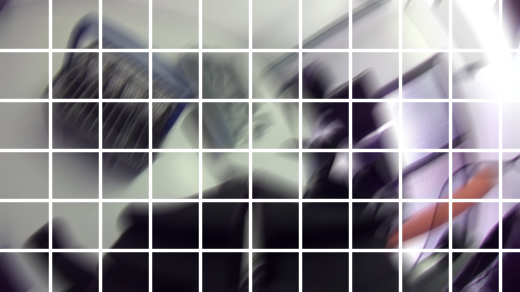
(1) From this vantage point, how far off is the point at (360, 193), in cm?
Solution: 22.5
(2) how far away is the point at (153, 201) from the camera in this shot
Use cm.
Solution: 31.3
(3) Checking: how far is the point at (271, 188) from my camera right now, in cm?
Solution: 7.9
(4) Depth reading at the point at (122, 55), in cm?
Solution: 38.2
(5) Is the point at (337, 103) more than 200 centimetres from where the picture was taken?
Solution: No
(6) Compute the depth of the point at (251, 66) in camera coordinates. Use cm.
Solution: 98.2
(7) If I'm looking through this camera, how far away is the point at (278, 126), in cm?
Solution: 88.3
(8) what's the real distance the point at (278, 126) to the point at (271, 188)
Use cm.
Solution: 81.5
